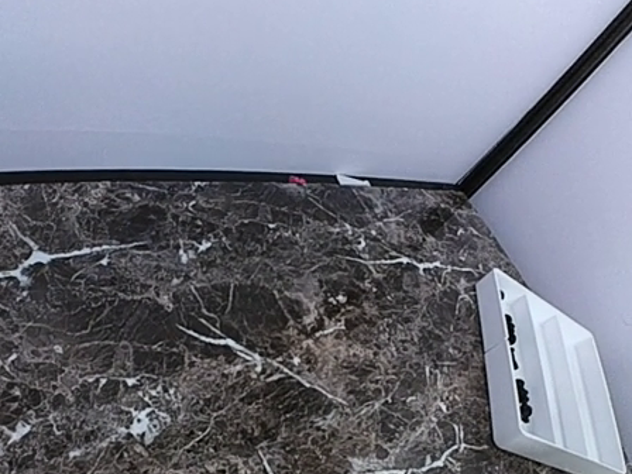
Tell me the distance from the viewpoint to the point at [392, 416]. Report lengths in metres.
0.448 metres
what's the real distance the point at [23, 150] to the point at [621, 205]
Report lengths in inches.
34.9 inches
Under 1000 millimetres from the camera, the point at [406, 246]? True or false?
true
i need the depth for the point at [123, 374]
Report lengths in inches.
13.2 inches
